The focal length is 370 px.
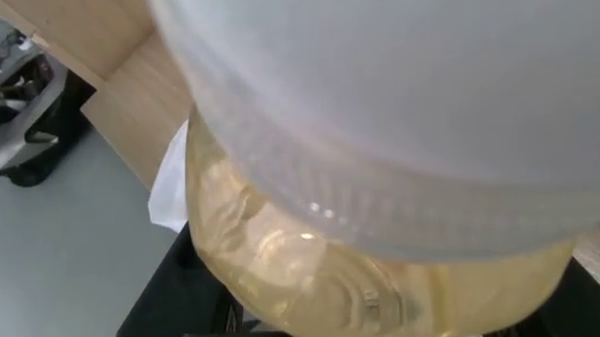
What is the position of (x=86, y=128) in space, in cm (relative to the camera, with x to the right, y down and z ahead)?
(-100.2, -18.8, 179.8)

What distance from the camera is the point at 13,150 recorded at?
1.51 m

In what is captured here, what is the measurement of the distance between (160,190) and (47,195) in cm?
164.8

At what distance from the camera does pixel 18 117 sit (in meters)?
1.58

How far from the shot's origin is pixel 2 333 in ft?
4.74

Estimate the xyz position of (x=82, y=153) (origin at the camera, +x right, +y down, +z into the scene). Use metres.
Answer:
(-0.989, -0.068, 1.747)

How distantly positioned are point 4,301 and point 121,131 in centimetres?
139.6

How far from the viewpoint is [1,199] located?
1765 millimetres

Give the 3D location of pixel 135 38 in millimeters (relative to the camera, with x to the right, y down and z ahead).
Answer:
(-293, -233, 680)

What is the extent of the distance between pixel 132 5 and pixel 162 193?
0.43 meters

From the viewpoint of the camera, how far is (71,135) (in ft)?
5.61

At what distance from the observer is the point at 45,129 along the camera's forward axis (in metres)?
1.60

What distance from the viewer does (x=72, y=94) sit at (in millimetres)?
1651

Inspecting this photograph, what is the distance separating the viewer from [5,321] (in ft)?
4.81

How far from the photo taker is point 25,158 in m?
1.55

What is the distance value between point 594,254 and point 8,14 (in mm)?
762

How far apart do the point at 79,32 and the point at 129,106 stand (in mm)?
144

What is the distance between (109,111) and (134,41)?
142 mm
